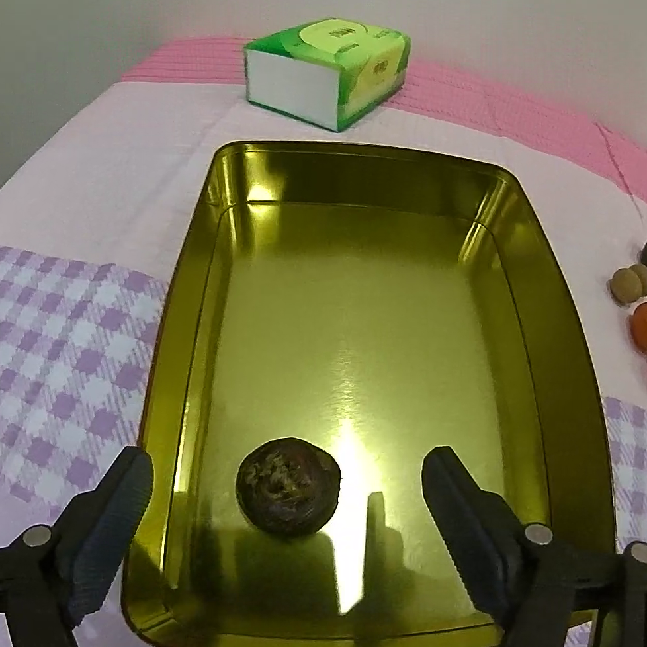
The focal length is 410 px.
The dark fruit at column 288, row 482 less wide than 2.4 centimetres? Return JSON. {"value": false}
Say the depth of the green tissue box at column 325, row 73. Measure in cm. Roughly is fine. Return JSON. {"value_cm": 26}
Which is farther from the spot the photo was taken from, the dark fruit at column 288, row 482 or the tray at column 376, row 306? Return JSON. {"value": "tray"}
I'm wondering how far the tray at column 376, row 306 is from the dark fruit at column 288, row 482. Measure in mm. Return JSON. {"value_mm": 108}
